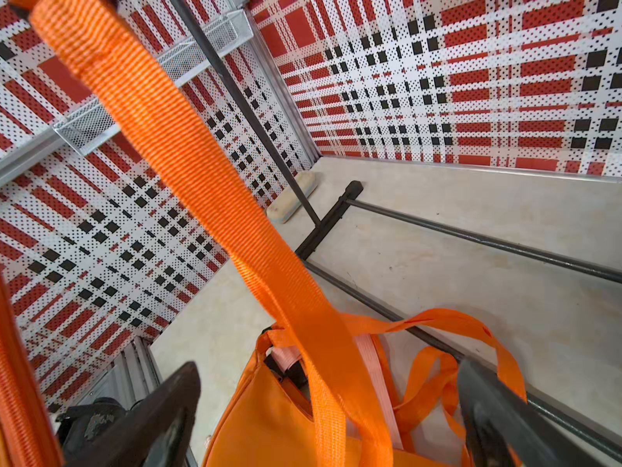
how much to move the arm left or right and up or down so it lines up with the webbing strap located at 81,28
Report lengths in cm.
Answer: 7.2 centimeters left; 10.3 centimeters up
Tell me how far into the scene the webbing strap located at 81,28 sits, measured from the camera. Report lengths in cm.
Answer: 7.6 centimeters
